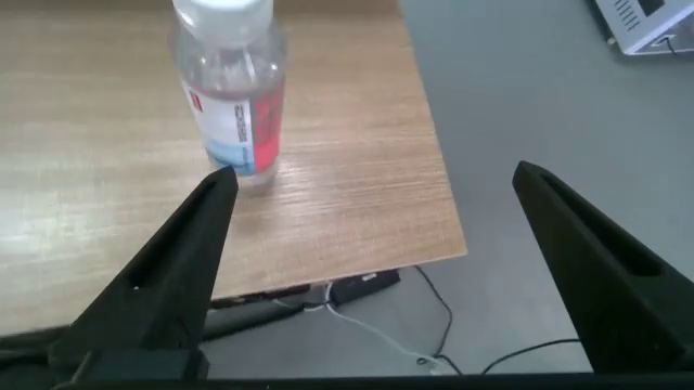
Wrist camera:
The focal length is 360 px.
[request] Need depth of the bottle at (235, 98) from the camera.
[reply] Approximately 6.8 in.
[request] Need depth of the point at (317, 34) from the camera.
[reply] Approximately 14.1 in.
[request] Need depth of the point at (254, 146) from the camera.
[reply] Approximately 8.9 in.
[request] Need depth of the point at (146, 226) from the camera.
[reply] Approximately 11.3 in.
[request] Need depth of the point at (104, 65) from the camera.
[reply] Approximately 12.4 in.
